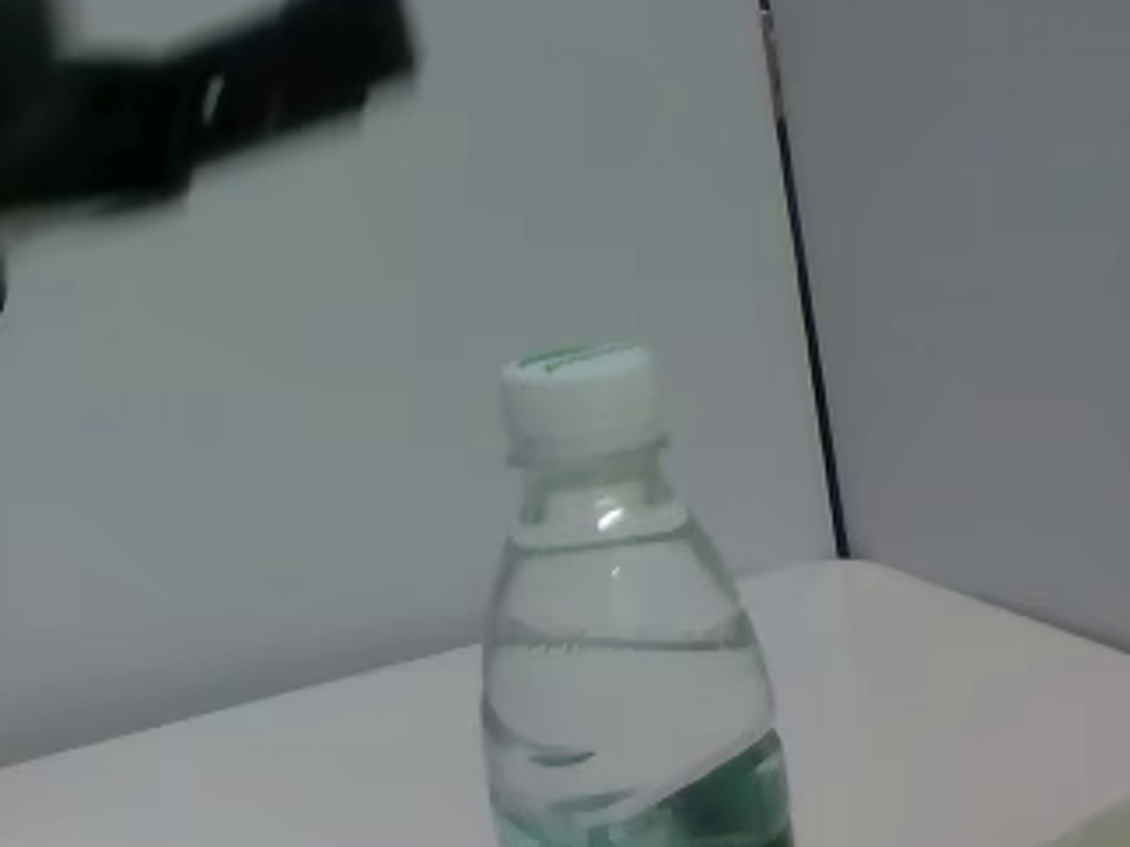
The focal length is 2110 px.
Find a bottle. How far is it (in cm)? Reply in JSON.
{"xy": [624, 677], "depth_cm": 41.9}
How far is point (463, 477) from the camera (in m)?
0.851
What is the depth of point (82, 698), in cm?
81.3
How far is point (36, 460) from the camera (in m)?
0.808
